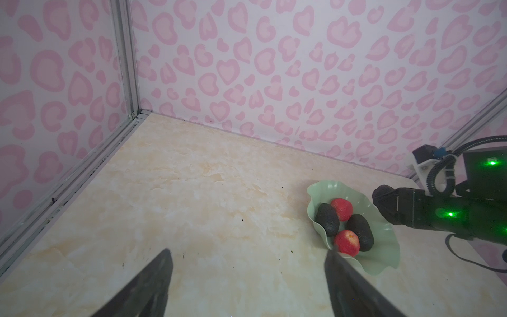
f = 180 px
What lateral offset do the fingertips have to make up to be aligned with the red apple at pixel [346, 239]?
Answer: 225 millimeters to the right.
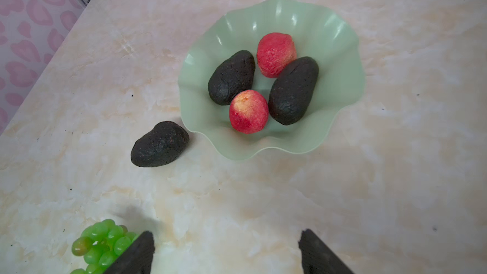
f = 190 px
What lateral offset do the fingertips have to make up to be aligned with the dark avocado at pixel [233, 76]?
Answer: 14 millimeters to the right.
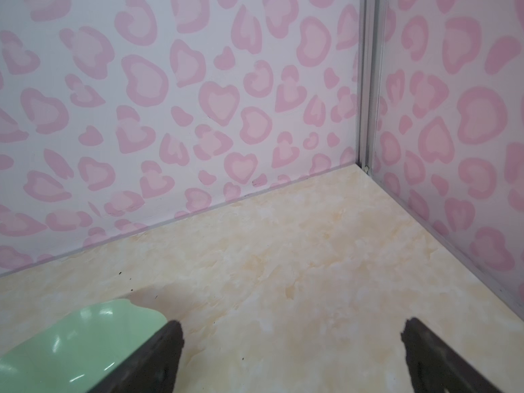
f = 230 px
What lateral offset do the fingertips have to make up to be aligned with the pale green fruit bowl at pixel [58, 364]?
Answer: 274 millimeters to the left.
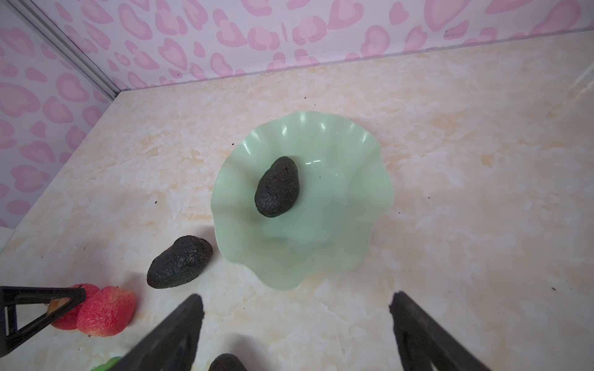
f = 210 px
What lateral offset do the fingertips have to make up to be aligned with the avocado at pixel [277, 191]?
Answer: 21 millimeters to the left.
